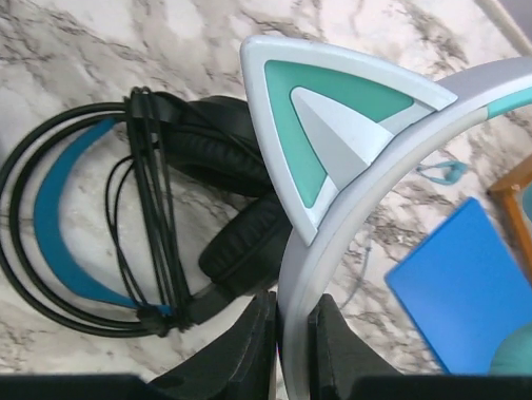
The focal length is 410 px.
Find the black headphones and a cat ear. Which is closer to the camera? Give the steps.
Black headphones: pixel (202, 139), depth: about 27.8 cm
Cat ear: pixel (329, 106), depth: about 10.8 cm
Compare the depths: 10.8 < 27.8
Answer: cat ear
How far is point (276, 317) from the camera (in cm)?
12.6
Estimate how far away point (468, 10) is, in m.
0.495
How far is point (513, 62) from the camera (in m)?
0.110
